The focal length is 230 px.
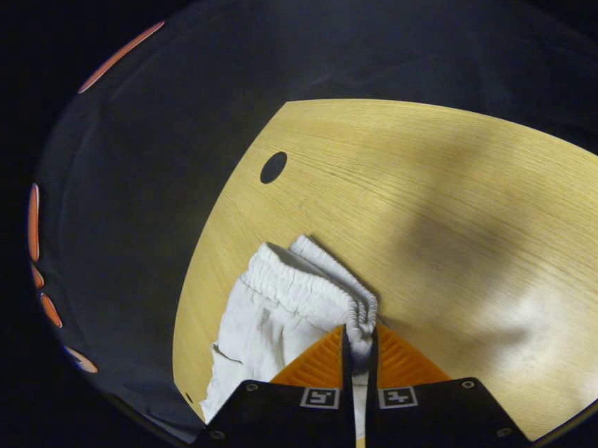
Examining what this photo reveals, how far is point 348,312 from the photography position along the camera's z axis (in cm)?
13.5

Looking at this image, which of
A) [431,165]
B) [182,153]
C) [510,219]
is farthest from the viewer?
[182,153]

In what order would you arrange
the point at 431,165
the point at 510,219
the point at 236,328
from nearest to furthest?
the point at 510,219
the point at 431,165
the point at 236,328

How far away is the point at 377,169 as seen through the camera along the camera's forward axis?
0.194 m

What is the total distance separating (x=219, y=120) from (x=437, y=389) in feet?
1.550

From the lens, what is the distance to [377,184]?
18.7cm

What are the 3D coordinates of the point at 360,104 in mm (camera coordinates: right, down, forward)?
(72, -187, 257)

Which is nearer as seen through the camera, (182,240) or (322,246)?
(322,246)

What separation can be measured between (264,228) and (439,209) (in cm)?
19.9

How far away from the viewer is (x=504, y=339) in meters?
0.074

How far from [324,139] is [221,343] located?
0.301 meters

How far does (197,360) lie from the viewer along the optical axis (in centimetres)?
31.7

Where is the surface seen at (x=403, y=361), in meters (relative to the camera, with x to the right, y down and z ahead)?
(0.044, 0.075, 0.078)

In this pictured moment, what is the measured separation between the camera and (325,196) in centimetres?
22.5

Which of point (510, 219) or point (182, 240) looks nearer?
point (510, 219)

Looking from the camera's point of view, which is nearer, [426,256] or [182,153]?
[426,256]

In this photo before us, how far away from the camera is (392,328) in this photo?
132 mm

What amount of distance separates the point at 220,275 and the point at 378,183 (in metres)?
0.264

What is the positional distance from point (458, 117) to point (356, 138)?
0.379 ft

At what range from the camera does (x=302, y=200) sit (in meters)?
0.246

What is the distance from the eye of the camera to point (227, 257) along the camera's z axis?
0.319 meters

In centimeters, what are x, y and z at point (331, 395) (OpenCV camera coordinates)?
(0.6, 7.0, 5.9)

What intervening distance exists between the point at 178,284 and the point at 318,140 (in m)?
0.437
